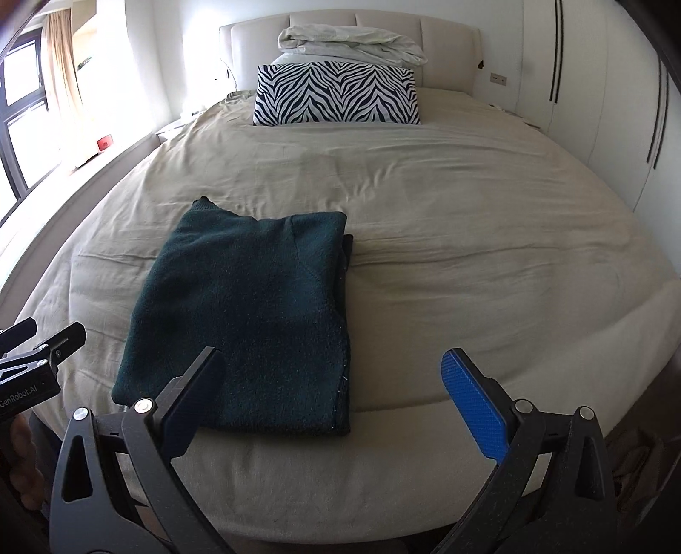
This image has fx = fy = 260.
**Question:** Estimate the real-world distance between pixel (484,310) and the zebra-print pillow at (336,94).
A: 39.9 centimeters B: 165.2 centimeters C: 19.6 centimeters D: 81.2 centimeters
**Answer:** D

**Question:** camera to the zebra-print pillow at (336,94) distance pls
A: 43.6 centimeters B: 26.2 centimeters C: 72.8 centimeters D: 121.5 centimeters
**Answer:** C

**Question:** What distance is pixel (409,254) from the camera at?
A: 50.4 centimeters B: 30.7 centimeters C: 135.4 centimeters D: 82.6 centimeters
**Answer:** B

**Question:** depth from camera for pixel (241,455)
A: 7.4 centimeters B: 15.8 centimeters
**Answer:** B

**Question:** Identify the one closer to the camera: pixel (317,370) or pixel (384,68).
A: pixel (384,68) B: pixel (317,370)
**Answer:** B

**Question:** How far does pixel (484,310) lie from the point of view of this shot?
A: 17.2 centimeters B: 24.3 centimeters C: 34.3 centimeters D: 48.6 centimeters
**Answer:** B

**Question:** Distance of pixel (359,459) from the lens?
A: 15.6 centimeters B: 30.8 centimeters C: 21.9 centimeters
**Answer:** A

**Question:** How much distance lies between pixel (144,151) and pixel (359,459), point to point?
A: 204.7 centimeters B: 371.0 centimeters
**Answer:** A

